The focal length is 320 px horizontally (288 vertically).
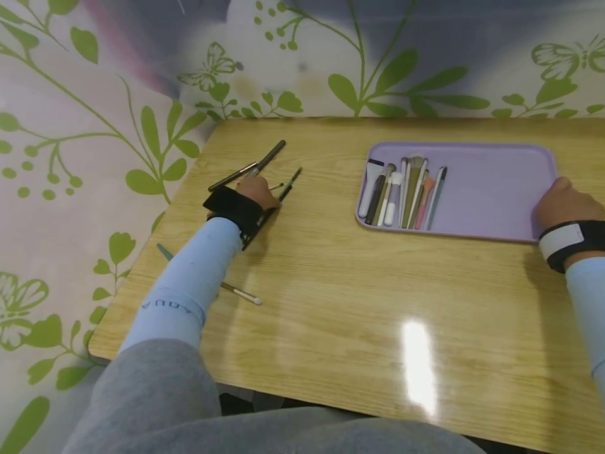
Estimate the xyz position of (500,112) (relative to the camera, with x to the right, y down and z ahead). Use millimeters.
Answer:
(348, -224, 540)

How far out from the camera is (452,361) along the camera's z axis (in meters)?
0.374

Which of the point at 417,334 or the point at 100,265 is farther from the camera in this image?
the point at 100,265

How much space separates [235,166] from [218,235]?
1.053 ft

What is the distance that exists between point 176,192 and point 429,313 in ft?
1.756

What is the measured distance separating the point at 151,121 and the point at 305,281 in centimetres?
41.2

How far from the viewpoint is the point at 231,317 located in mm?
476

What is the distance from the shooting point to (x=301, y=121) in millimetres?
722

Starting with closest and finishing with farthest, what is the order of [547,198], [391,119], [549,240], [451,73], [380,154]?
[549,240] → [547,198] → [451,73] → [380,154] → [391,119]

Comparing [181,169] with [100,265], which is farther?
[181,169]

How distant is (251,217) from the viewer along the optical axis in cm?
45.8

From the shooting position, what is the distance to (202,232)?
0.396 m

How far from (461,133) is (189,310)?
0.592m

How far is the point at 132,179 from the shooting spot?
21.41 inches

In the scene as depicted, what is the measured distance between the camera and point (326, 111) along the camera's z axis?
64.5 centimetres

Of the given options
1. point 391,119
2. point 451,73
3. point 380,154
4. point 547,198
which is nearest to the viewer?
point 547,198

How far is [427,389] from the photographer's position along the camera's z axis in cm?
36.2

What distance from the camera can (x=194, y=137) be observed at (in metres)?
0.699

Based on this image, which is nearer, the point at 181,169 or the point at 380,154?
the point at 380,154

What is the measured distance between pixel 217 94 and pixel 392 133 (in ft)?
1.253

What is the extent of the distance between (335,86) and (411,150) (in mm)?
191

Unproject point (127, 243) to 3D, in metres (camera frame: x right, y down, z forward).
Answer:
(-0.294, 0.031, 0.552)

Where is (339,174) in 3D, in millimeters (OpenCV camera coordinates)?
(72, -110, 603)
